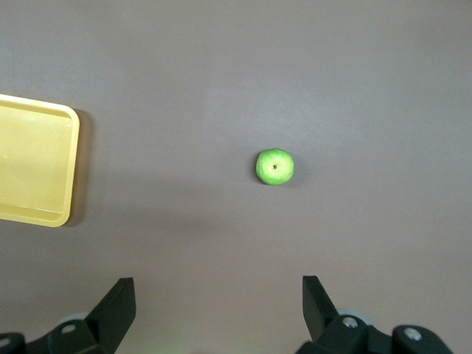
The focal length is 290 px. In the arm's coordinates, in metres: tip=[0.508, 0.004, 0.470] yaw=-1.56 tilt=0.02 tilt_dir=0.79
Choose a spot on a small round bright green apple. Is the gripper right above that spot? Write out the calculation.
Small round bright green apple: at (274, 164)
Spot straight below the gripper: (233, 183)
Error right in the image ~ 0.083 m
Error up in the image ~ 0.046 m
Image right, in the arm's axes = (cos(yaw), sin(yaw)) = (cos(-1.56), sin(-1.56)) = (0.011, -1.000)
Image up, in the arm's axes = (-sin(yaw), cos(yaw)) = (1.000, 0.011)
Move = error right * image right + error up * image up = 0.083 * (0.011, -1.000) + 0.046 * (1.000, 0.011) = (0.047, -0.082) m
Goal = tip + move = (0.508, 0.004) + (0.047, -0.082) = (0.555, -0.078) m
Length of the move = sqrt(0.047**2 + (-0.082)**2) = 0.095 m
Lined up (within 0.02 m)? 0.095 >= 0.02, so no
